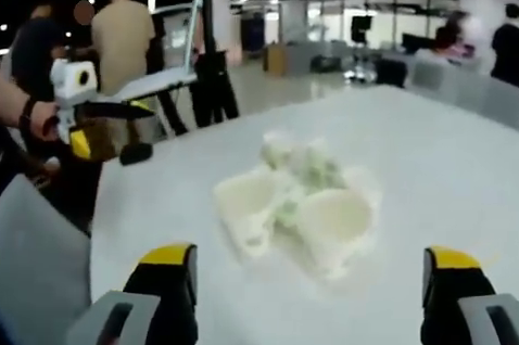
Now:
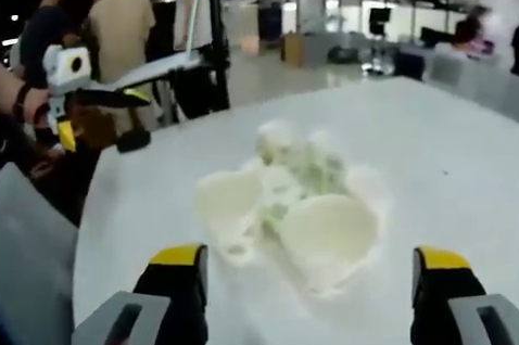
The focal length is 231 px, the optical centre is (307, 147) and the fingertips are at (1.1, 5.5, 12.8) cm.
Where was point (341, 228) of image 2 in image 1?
[342, 218]
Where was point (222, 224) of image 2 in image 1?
[239, 220]
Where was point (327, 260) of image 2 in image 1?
[333, 246]
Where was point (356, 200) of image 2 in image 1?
[353, 194]
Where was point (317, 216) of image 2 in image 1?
[322, 208]
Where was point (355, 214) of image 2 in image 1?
[353, 206]
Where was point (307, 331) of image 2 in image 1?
[318, 308]
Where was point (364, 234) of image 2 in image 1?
[361, 223]
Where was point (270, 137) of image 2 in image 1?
[274, 145]
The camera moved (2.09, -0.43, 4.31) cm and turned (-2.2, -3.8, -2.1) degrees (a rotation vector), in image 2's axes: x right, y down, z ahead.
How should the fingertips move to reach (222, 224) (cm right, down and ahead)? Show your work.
Same point in image 1: (239, 220)
Lens distortion: too large to triangulate
Depth ~ 17.5 cm
Right of the camera ~ -7.2 cm
Down from the camera ~ 6.4 cm
From the fingertips = (right, down, depth) - fingertips = (-7.2, 6.4, 17.5) - (1.1, 5.5, 12.8) = (-8.3, 0.9, 4.7) cm
Between the fingers? no
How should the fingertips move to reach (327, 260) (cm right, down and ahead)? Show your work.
Same point in image 1: (333, 246)
Lens distortion: too large to triangulate
Depth ~ 14.7 cm
Right of the camera ~ 1.4 cm
Down from the camera ~ 7.9 cm
From the fingertips = (right, down, depth) - fingertips = (1.4, 7.9, 14.7) - (1.1, 5.5, 12.8) = (0.3, 2.4, 1.9) cm
Between the fingers? no
